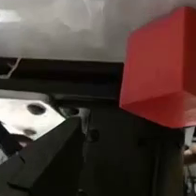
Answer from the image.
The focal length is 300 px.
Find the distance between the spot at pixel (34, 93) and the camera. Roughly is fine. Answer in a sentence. From the viewpoint of this photo, the spot at pixel (34, 93) is 15 cm away.
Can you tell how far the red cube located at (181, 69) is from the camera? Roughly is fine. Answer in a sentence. The picture puts the red cube located at (181, 69) at a depth of 9 cm.
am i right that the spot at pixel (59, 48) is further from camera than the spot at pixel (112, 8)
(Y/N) Y.
